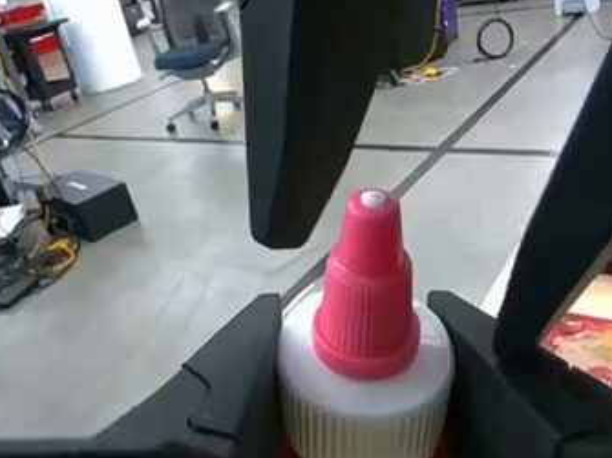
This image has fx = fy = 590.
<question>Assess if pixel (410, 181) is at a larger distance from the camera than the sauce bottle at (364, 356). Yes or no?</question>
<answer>Yes</answer>
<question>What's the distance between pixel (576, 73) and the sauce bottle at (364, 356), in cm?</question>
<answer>393.5 centimeters</answer>
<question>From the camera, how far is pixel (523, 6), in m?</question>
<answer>5.287 meters</answer>
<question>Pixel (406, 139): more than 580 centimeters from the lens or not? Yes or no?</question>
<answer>No</answer>
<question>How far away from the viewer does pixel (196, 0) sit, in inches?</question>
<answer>151.3 inches</answer>
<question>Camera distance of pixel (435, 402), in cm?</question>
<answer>8.0 centimeters</answer>
